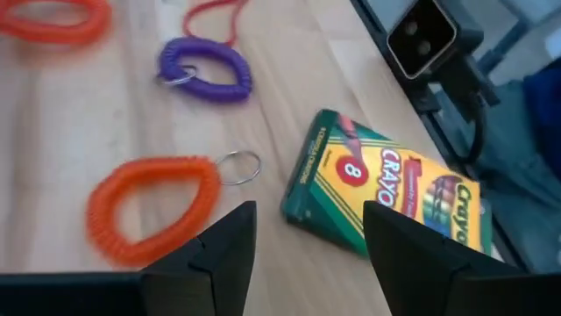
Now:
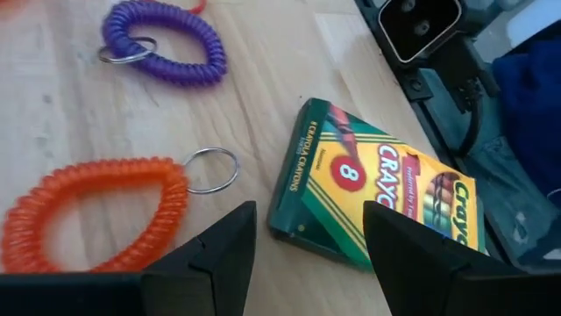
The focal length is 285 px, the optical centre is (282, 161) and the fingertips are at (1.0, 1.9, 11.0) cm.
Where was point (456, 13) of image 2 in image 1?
[452, 34]
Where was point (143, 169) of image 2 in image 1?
[185, 166]
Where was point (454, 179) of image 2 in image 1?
[456, 182]
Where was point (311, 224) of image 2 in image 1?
[317, 211]
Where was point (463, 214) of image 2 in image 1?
[464, 213]
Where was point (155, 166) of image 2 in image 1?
[194, 163]
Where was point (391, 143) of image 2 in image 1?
[394, 148]
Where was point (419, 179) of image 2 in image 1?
[420, 179]
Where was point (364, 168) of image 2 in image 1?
[367, 168]
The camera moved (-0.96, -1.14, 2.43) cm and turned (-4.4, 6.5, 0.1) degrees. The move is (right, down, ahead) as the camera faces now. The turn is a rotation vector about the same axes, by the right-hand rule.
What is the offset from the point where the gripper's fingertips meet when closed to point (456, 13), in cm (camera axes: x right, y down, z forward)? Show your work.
Same point in image 1: (452, 34)
Lens distortion: small
Without the rotation = (452, 34) rotated by (4.4, -6.5, -0.1) degrees = (416, 15)
Disparity in x = 416 − 456 = -40 px
Pixels from centre = 416 − 282 = 134 px
Depth = (focal length × move right − pixels from centre × move ahead) / disparity = (285 × (-0.96) − 134 × 2.43) / (-40) = (-273.6 − 325.62) / (-40) = -599.22 / (-40) = 15.0 cm
Right of the camera ≈ 9.3 cm
Down from the camera ≈ -7.9 cm
From the fingertips = (right, down, depth) − fingertips = (9.3, -7.9, 15.0) − (1.0, 1.9, 11.0) = (8.3, -9.8, 4.0) cm
Is that point where the fingertips would close? no
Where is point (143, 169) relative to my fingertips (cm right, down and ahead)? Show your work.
Same point in image 1: (185, 166)
Lens distortion: small
Without the rotation = (185, 166) rotated by (4.4, -6.5, -0.1) degrees = (147, 144)
Disparity in y = 144 − 169 = -25 px
Pixels from centre = 144 − 161 = -17 px
Depth = (focal length × move down − pixels from centre × move ahead) / disparity = (285 × (-1.14) − (-17) × 2.43) / (-25) = (-324.9 − (-41.31)) / (-25) = -283.59 / (-25) = 11.3 cm
Right of the camera = (x − centre x) × depth / focal length = (143 − 282) × 11.3 / 285 = -5.5 cm
Down from the camera = (y − centre y) × depth / focal length = (169 − 161) × 11.3 / 285 = 0.3 cm
From the fingertips = (right, down, depth) − fingertips = (-5.5, 0.3, 11.3) − (1.0, 1.9, 11.0) = (-6.5, -1.6, 0.3) cm
Is that point where the fingertips would close? no
